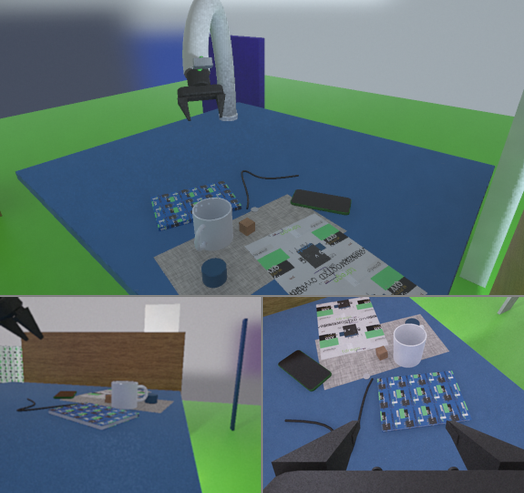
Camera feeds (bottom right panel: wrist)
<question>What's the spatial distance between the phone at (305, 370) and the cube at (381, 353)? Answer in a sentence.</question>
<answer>As the crow flies, the phone at (305, 370) to the cube at (381, 353) is 21.9 cm.</answer>
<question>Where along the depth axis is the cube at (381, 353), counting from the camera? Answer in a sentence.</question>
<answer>From the lens, the cube at (381, 353) is about 40.2 cm away.</answer>
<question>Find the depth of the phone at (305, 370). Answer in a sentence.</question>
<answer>The z-distance from the camera to the phone at (305, 370) is 39.5 cm.</answer>
